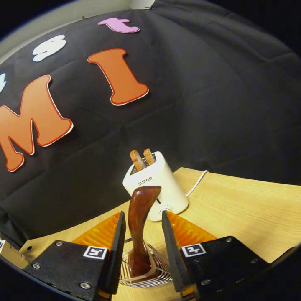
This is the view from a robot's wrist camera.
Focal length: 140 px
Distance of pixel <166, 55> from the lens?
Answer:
Pixel <166, 55> lies at roughly 0.445 meters from the camera.
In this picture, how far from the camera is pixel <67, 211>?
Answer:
Pixel <67, 211> lies at roughly 0.390 meters from the camera.
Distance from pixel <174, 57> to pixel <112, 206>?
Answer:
Straight-line distance, pixel <112, 206> to pixel <174, 57>: 0.754 meters.
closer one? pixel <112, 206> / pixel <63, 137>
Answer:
Checking pixel <112, 206> against pixel <63, 137>, the one with less depth is pixel <63, 137>.
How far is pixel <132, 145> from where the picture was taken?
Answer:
Judging by eye, pixel <132, 145> is 0.449 meters from the camera.
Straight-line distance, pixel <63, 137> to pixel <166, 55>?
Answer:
Straight-line distance, pixel <63, 137> to pixel <166, 55>: 0.562 meters.
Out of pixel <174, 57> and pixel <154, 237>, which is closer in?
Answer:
In the depth comparison of pixel <174, 57> and pixel <154, 237>, the closer one is pixel <154, 237>.
